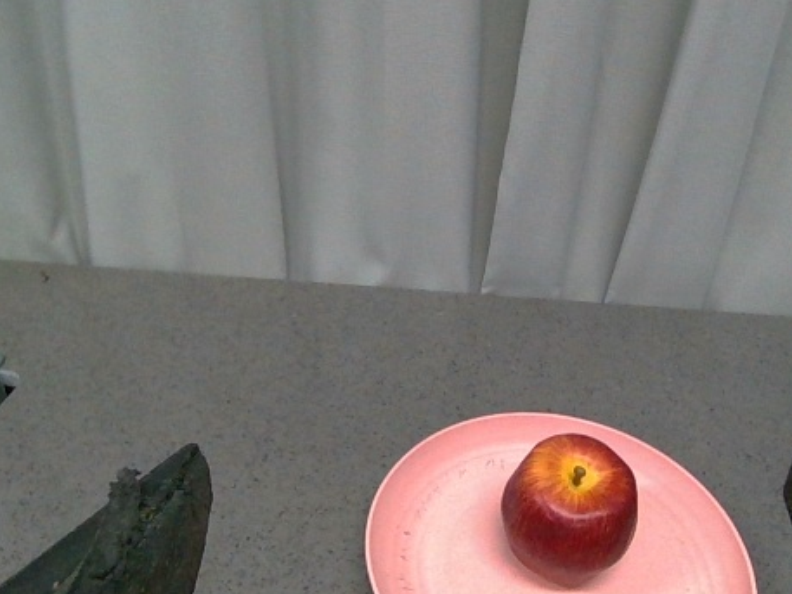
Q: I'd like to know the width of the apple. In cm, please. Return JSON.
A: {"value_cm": 7.3}
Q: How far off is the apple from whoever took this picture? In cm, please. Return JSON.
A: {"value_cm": 37.9}
